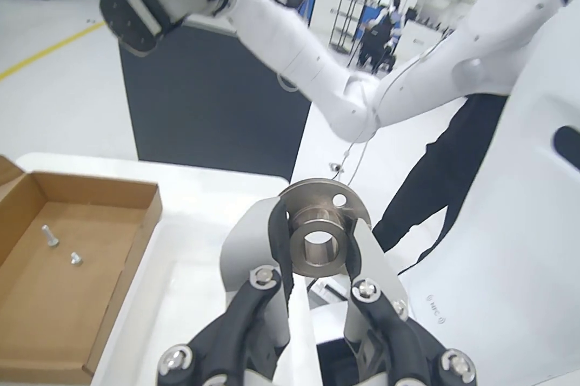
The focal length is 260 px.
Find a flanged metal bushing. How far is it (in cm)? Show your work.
Location: (325, 195)
Edges: (319, 178), (336, 273)
Apparent span = √((336 - 319)² + (273 - 178)²) = 97 px
Real span ≈ 5.1 cm
Distance from the camera = focal length × real span / apparent span = 260 × 5.1 / 97 = 13.7 cm
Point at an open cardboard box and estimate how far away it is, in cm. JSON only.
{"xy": [38, 310], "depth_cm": 33.3}
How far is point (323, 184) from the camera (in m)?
0.133
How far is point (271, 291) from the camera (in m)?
0.086
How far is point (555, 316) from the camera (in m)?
0.218
